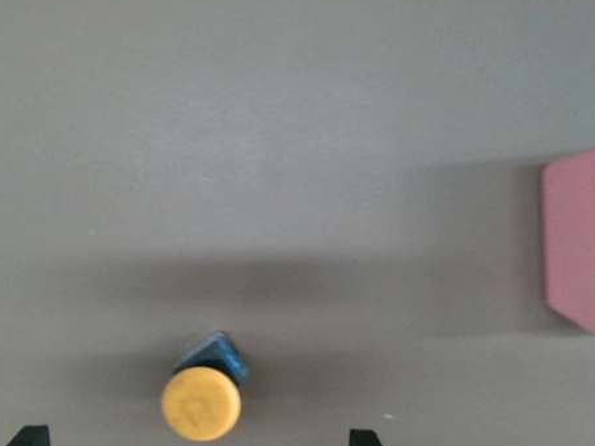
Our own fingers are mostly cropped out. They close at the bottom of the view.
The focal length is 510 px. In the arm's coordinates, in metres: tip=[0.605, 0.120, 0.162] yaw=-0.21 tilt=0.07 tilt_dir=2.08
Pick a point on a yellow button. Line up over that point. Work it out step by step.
Yellow button: pixel (201, 400)
Going straight down, the gripper lands at: (230, 331)
Error right in the image ≈ -0.011 m
Error up in the image ≈ -0.018 m
Image right, in the arm's axes = (cos(yaw), sin(yaw)) = (cos(-0.21), sin(-0.21)) = (0.978, -0.208)
Image up, in the arm's axes = (-sin(yaw), cos(yaw)) = (0.208, 0.978)
Move = error right × image right + error up × image up = -0.011 × (0.978, -0.208) + (-0.018) × (0.208, 0.978) = (-0.015, -0.015) m
Goal = tip + move = (0.605, 0.120) + (-0.015, -0.015) = (0.590, 0.105) m
Length of the move = √((-0.015)² + (-0.015)²) = 0.021 m
Lined up before the move (within 0.02 m)? 0.021 ≥ 0.02, so no
